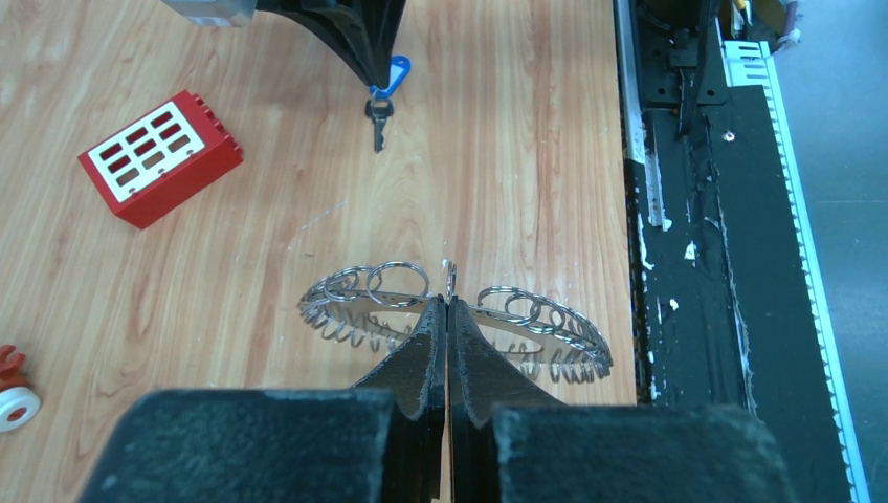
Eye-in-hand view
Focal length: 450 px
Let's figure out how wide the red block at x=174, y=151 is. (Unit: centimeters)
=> 6.9 cm
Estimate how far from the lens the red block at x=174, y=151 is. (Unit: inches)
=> 13.4 in
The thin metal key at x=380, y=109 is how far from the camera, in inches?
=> 15.1 in
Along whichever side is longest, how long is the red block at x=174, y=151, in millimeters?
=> 100 mm
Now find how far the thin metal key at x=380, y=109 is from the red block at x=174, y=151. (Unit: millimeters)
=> 162 mm
